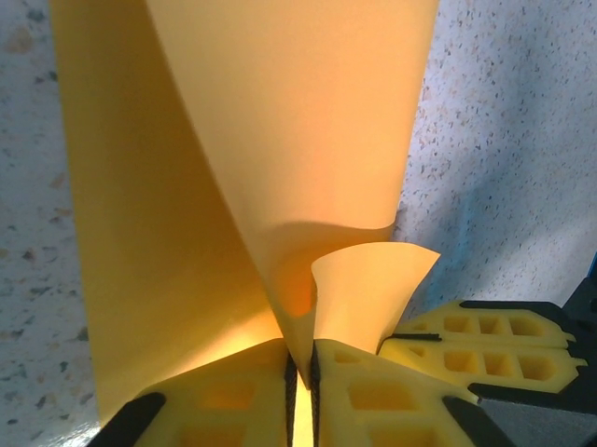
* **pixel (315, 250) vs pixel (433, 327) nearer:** Pixel (315, 250)
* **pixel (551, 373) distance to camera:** 4.7 inches
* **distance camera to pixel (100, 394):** 3.2 inches
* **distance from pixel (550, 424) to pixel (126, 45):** 5.8 inches
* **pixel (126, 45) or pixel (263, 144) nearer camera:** Pixel (126, 45)
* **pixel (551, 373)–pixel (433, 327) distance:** 1.6 inches
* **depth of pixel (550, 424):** 4.2 inches
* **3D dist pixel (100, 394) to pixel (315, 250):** 2.6 inches
